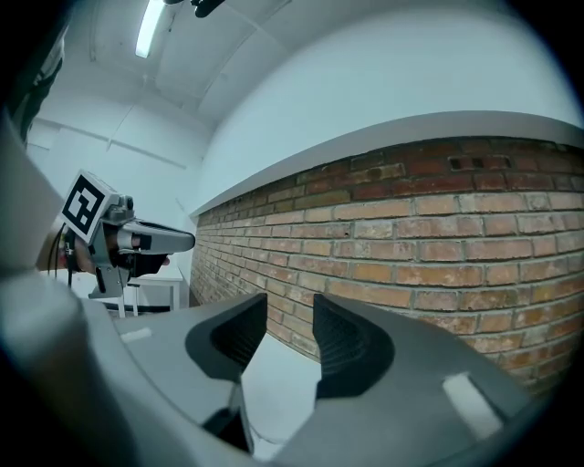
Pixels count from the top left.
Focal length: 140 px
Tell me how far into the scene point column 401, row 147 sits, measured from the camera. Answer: 32.1 cm
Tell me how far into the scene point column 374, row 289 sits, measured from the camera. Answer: 31.5 cm
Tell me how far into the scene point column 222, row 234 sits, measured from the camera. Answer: 100.4 cm
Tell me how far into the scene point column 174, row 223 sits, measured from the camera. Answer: 153.7 cm
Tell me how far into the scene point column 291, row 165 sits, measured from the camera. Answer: 47.8 cm
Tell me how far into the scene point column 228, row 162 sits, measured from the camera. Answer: 84.1 cm
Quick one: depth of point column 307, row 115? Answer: 40.7 cm
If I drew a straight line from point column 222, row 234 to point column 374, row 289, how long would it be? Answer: 103.4 cm
